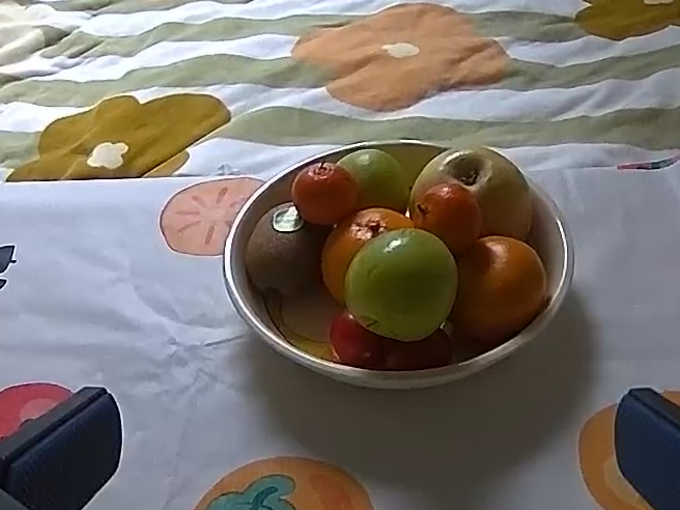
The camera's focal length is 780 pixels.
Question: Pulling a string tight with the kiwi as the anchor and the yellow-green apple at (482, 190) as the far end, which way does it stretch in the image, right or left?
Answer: right

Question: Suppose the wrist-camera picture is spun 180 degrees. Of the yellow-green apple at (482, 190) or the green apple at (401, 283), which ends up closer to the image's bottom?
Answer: the yellow-green apple

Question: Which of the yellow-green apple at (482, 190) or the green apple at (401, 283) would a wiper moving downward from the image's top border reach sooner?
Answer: the yellow-green apple

